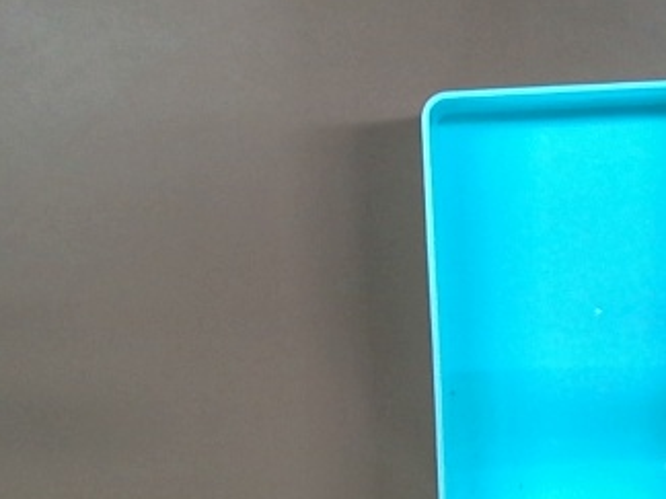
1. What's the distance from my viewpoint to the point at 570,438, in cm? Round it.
58 cm
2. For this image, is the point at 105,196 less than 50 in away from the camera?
yes
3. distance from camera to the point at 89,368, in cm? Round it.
61 cm
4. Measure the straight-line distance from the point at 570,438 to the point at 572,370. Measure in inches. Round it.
2 in
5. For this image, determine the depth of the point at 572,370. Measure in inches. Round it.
23 in
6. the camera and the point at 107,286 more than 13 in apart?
yes
